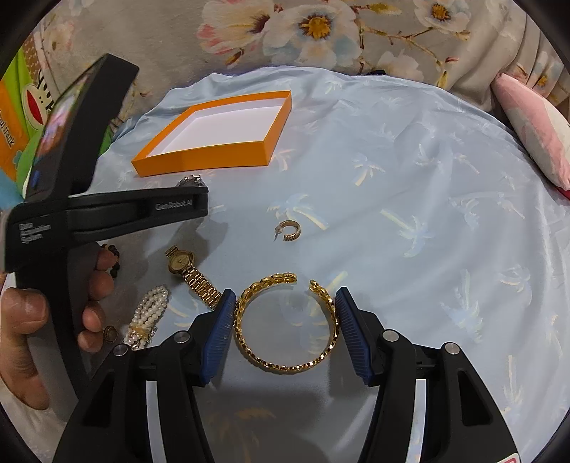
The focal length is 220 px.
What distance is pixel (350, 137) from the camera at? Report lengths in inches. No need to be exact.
10 inches.
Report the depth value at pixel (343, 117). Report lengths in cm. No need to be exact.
29 centimetres.
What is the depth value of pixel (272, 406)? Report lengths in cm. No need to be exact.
9 centimetres.
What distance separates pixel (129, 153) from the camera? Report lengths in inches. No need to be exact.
13 inches.
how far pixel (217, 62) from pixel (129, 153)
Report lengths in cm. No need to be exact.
29 centimetres.
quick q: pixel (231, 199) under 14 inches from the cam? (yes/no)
Yes.
